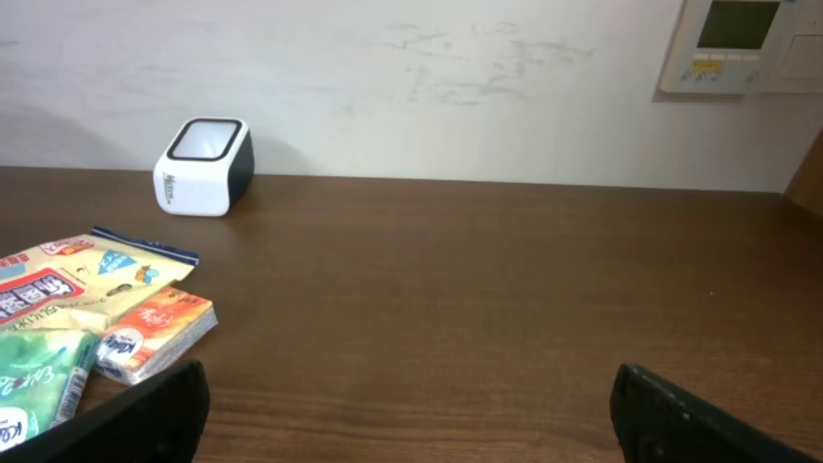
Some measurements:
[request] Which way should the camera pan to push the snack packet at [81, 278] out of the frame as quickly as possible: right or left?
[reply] right
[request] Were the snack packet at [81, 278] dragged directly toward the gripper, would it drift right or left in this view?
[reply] right
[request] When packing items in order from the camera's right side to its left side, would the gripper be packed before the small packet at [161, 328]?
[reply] yes
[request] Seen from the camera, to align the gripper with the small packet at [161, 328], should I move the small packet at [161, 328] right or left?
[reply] right
